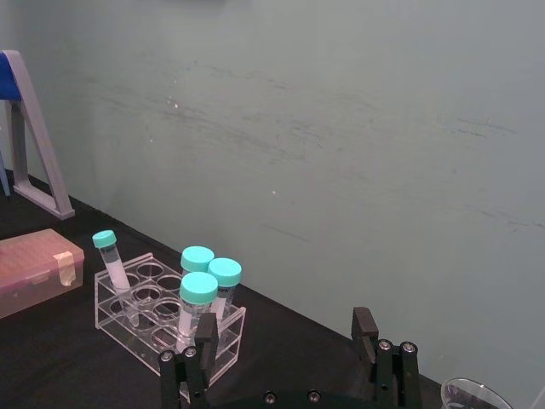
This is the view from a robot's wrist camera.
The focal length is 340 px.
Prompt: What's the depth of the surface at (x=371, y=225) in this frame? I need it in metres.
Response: 0.68 m.

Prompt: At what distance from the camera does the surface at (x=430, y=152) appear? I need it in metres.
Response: 0.58 m.

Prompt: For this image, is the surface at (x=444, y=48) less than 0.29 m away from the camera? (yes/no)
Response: No.

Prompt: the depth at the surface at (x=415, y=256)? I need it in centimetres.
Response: 65 cm.

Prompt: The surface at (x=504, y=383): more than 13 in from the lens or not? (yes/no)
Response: Yes.

